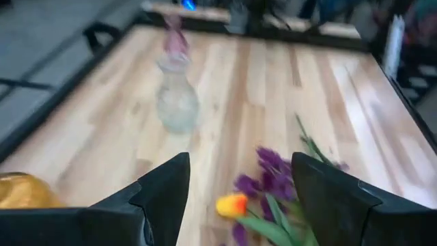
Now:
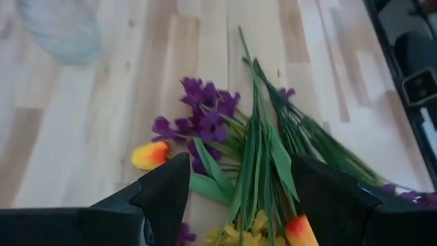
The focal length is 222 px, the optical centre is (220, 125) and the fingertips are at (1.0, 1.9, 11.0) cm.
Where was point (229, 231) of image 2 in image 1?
out of view
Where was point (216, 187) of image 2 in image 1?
[287, 238]
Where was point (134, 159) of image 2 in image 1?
[218, 206]
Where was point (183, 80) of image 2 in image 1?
[257, 149]
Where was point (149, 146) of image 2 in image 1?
[231, 197]
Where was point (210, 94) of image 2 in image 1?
[278, 161]
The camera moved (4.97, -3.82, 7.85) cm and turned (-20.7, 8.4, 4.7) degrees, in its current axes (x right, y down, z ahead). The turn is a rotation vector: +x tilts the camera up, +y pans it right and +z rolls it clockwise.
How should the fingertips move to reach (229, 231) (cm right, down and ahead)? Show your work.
Same point in image 1: out of view, so can't triangulate
Estimated depth: about 22.2 cm
Right of the camera = (x - centre x) * depth / focal length = (229 - 220) * 22.2 / 222 = 0.9 cm
Down from the camera = (y - centre y) * depth / focal length = (231 - 125) * 22.2 / 222 = 10.6 cm
Offset = (right, down, depth) - fingertips = (0.9, 10.6, 22.2) - (1.0, 1.9, 11.0) = (-0.1, 8.7, 11.2) cm
Would closing now pinch that exact spot? no
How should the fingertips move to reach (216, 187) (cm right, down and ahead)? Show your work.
Same point in image 1: (287, 238)
Lens distortion: small
With the camera's turn undone = (287, 238) rotated by (20.7, -8.4, -4.7) degrees = (252, 144)
Parallax in y = 144 - 187 = -43 px
Pixels from centre = 144 - 125 = 19 px
Depth = (focal length * move down - pixels from centre * move ahead) / parallax = (222 * (-3.82) - 19 * 7.85) / (-43) = (-848.04 - 149.15) / (-43) = -997.19 / (-43) = 23.2 cm
Right of the camera = (x - centre x) * depth / focal length = (216 - 220) * 23.2 / 222 = -0.4 cm
Down from the camera = (y - centre y) * depth / focal length = (187 - 125) * 23.2 / 222 = 6.5 cm
Offset = (right, down, depth) - fingertips = (-0.4, 6.5, 23.2) - (1.0, 1.9, 11.0) = (-1.4, 4.6, 12.2) cm
Would closing now pinch that exact spot? no
